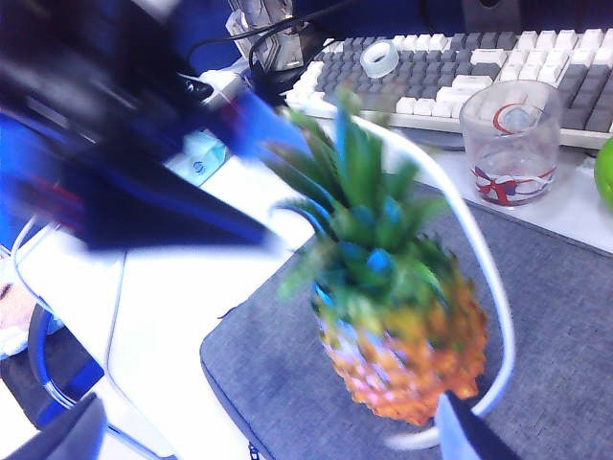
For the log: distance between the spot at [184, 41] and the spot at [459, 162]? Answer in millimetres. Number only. 593
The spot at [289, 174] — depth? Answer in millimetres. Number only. 211
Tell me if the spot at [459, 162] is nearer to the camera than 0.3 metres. no
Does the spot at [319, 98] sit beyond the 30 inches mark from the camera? no
